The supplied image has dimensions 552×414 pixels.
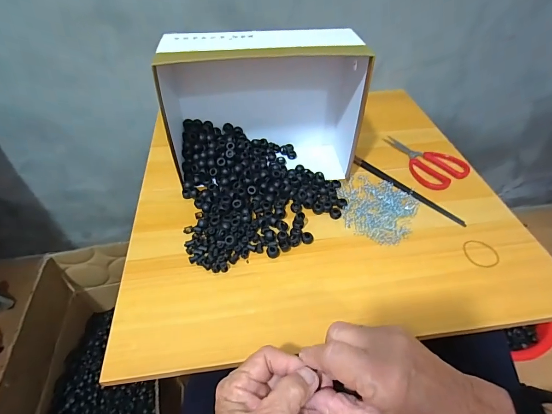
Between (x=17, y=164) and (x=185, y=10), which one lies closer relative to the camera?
(x=185, y=10)

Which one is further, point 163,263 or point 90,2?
point 90,2

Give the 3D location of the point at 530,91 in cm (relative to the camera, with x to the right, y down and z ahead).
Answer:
(70.1, -31.7, 89.4)

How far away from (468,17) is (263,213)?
0.644 metres

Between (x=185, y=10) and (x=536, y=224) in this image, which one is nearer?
(x=185, y=10)

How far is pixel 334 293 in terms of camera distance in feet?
1.412

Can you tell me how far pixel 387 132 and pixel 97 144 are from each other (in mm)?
677

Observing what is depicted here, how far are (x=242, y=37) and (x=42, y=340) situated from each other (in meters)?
0.726

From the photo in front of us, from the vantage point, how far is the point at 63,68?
64.9 centimetres

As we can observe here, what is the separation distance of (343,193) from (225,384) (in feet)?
1.171

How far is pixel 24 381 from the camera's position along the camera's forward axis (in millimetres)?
617

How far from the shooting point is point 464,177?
58.2 cm

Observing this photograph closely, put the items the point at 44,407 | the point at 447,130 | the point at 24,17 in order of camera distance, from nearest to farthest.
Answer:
the point at 24,17, the point at 44,407, the point at 447,130

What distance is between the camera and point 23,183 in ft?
2.901

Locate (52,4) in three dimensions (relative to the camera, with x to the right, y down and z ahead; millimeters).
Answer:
(-399, -361, 580)

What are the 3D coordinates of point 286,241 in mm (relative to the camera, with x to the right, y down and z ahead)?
(15, 50, 467)

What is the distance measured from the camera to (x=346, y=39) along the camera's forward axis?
0.463 m

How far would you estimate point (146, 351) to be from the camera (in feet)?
1.203

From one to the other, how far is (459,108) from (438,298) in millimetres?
685

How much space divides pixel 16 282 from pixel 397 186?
3.863ft

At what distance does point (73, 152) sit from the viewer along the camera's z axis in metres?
0.812

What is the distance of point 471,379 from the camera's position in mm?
252

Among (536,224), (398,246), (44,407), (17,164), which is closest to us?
(398,246)
